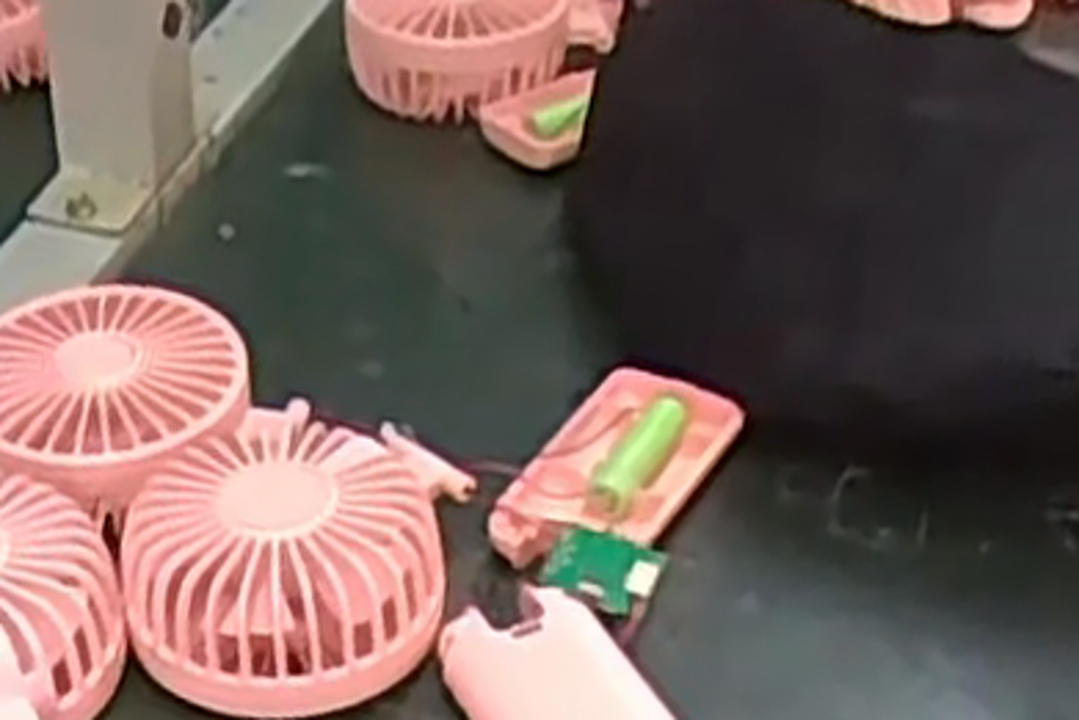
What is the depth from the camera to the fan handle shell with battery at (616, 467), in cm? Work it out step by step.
Edges: (685, 381), (514, 569)
Real size across the view ≈ 7.7 cm
Size in the image = √((685 − 514)² + (569 − 381)²) = 254 px
Focal length ≈ 1940 px
Depth = focal length × real size ÷ size in the image = 1940 × 7.7 ÷ 254 = 58.8 cm
